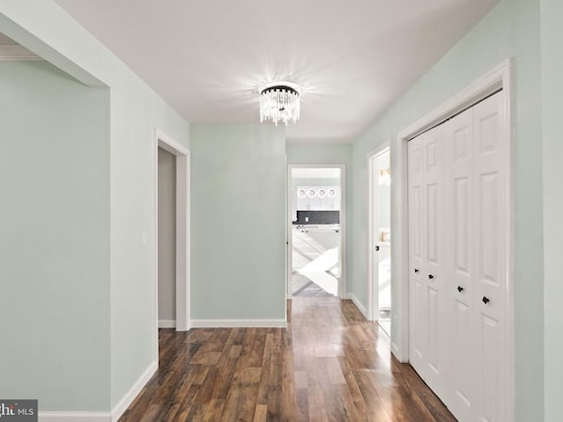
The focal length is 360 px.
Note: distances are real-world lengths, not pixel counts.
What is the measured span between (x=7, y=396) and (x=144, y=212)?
150 cm

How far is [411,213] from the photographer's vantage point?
319 cm

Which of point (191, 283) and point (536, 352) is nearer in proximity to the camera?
point (536, 352)

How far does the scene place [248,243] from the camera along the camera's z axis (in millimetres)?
4403

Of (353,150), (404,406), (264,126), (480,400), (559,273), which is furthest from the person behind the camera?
(353,150)

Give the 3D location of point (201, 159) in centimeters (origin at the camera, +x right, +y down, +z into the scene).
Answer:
(-98, -64, 441)

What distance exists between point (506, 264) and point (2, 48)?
3241mm

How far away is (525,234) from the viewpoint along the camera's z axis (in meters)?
1.64

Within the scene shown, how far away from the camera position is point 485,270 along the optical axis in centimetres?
202

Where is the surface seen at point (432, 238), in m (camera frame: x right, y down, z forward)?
(1.17, 0.21, 2.75)

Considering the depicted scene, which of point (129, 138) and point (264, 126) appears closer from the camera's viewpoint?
point (129, 138)

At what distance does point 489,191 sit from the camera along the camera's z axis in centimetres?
196

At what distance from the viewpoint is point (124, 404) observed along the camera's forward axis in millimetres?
2539

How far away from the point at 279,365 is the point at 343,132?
3081 mm

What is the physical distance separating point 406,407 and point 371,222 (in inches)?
102

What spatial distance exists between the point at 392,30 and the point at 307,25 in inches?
20.3

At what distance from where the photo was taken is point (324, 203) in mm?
9224

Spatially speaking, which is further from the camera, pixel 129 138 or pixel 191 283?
pixel 191 283

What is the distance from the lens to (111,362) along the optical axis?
2.37 metres

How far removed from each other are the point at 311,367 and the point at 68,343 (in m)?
1.95

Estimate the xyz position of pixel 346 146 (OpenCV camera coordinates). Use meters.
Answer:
(1.04, -1.04, 5.71)

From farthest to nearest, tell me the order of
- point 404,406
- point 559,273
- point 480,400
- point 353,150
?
point 353,150 > point 404,406 > point 480,400 > point 559,273

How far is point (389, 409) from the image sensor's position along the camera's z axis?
250cm
